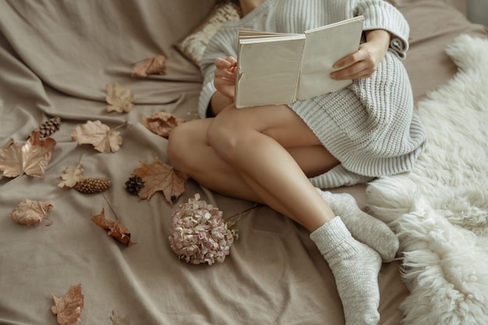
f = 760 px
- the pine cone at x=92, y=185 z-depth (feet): 5.6
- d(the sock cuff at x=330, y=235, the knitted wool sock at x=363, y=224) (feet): 0.3
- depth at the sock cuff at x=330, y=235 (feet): 5.1
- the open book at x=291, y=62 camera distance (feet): 4.9
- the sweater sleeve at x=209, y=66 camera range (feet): 6.3
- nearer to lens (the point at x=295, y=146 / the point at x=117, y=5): point at x=295, y=146
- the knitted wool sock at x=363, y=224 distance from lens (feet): 5.3
